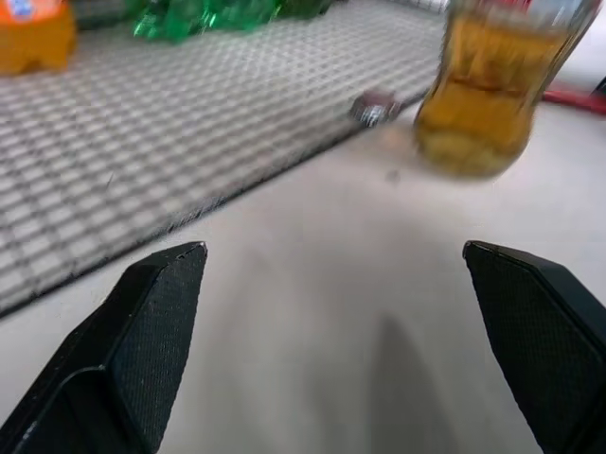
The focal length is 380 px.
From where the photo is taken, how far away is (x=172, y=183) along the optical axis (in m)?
0.161

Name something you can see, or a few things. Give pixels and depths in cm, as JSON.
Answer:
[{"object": "small dark cap", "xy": [374, 108], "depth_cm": 21.6}]

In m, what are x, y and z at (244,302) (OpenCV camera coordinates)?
(-0.019, 0.024, 0.119)

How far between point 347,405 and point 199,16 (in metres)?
0.304

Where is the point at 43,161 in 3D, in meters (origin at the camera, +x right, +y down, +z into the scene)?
(-0.121, -0.031, 0.170)

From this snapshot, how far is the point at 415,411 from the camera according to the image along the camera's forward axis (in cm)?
9.6

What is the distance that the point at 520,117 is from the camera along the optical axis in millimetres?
171

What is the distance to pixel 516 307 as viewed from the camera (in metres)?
0.077

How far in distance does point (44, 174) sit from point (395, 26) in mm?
303

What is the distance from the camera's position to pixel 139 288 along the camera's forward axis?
70 millimetres

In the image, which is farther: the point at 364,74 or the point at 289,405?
the point at 364,74

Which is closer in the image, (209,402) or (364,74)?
(209,402)

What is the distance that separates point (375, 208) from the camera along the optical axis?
0.511 ft

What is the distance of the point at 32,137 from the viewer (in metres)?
0.184

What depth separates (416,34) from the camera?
1.049 feet

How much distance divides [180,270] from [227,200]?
0.074 meters

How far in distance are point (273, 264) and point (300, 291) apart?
15mm

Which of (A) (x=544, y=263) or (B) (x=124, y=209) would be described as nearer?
(A) (x=544, y=263)
